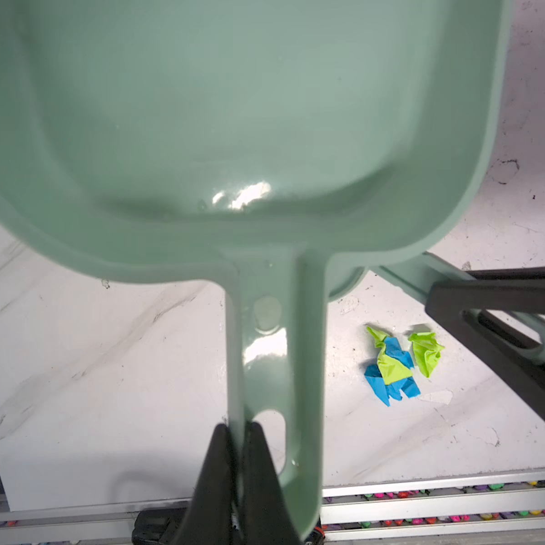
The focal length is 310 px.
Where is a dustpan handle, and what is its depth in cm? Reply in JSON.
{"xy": [276, 296], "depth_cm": 8.7}
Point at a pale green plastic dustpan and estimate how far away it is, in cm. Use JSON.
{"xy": [258, 146], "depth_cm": 9.5}
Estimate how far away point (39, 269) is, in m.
0.313
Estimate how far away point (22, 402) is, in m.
0.336
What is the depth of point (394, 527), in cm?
31.9
